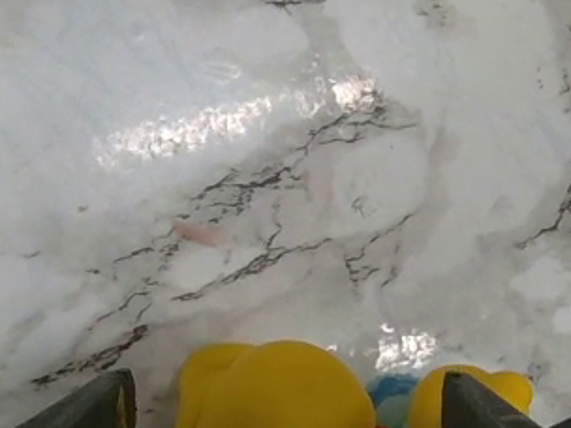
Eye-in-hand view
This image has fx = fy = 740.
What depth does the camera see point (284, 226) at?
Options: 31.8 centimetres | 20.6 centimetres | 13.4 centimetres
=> 20.6 centimetres
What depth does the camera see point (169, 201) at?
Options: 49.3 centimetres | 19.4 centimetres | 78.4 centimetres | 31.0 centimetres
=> 19.4 centimetres
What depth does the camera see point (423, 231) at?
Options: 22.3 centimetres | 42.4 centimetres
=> 22.3 centimetres
